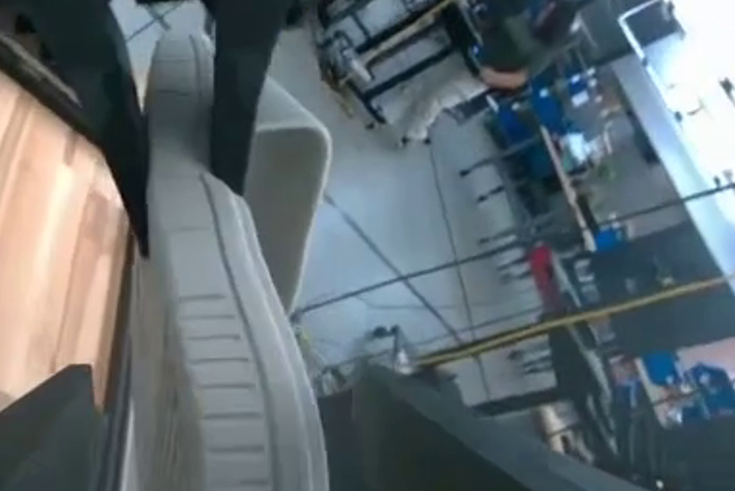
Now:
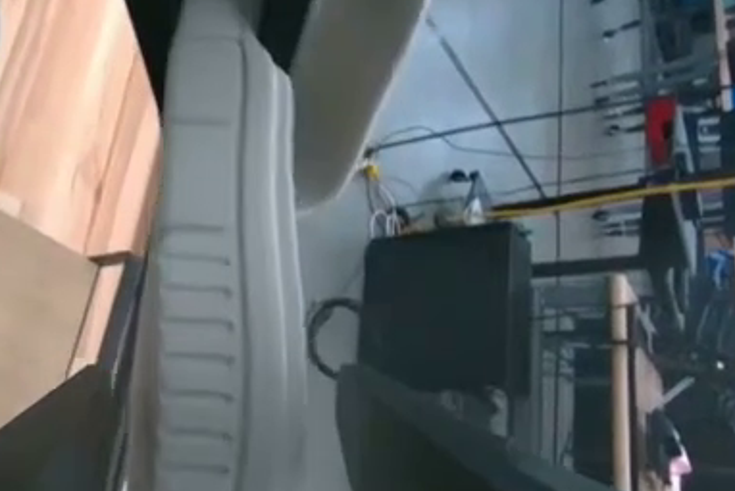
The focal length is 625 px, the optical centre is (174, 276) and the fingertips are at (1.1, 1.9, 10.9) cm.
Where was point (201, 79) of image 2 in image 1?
[177, 203]
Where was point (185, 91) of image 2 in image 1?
[167, 212]
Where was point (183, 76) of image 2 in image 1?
[163, 202]
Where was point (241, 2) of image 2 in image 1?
[195, 153]
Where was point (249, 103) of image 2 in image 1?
[218, 214]
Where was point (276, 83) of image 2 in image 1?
[235, 200]
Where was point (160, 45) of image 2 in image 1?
[137, 189]
